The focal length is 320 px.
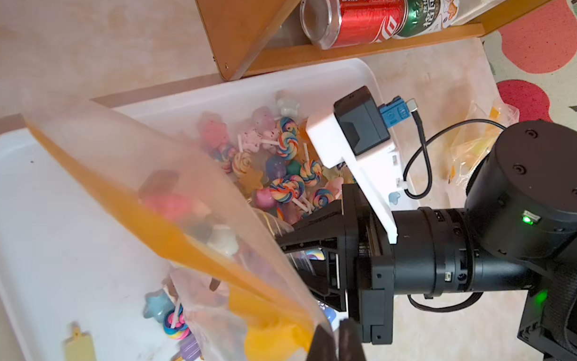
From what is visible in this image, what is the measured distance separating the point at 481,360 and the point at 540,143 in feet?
1.290

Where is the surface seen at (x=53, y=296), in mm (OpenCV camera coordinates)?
(-160, 74, 248)

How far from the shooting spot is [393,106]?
0.209 meters

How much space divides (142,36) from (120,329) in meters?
0.226

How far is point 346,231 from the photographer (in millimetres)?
218

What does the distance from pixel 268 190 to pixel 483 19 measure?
0.489 m

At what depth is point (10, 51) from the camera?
254mm

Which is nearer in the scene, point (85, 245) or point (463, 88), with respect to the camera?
point (85, 245)

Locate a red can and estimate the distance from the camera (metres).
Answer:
(352, 18), 0.301 metres

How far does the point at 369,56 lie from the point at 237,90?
0.653 ft

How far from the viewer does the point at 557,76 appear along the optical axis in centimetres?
51.8

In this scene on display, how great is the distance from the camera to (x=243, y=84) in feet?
1.040

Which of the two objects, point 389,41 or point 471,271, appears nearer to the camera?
point 471,271

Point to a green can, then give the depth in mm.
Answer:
[425,11], 353 mm

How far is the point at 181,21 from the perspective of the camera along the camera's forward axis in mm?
309

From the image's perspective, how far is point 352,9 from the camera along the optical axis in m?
0.297

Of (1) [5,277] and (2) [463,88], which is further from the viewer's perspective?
(2) [463,88]

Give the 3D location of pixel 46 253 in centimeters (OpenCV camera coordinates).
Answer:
(-16.6, 4.6, 24.9)

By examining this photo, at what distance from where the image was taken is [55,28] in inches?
10.48
